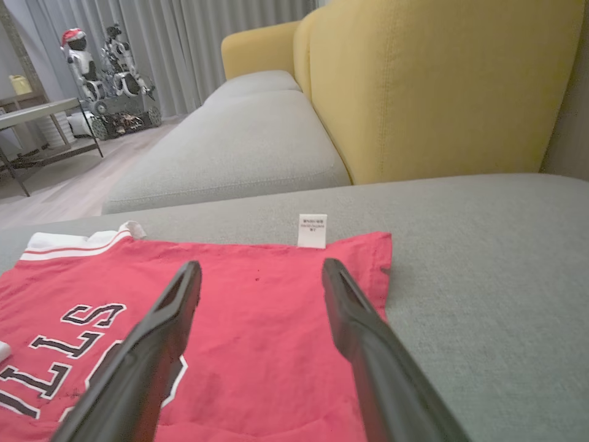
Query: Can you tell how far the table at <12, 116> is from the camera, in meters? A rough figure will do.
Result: 1.60 m
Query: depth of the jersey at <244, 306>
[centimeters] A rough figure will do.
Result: 24 cm
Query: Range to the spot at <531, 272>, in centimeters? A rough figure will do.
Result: 26 cm
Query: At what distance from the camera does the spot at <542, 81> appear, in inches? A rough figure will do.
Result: 20 in
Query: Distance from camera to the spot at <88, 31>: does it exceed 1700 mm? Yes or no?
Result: Yes
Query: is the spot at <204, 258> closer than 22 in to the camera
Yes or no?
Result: Yes
